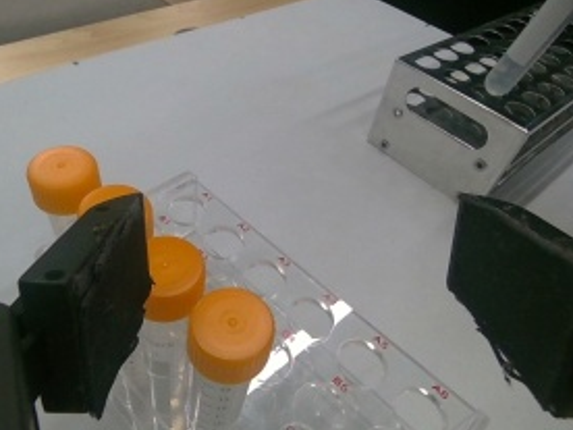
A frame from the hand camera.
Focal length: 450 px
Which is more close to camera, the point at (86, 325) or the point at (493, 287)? The point at (86, 325)
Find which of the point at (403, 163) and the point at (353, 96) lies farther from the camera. The point at (353, 96)
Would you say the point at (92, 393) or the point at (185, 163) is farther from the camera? The point at (185, 163)
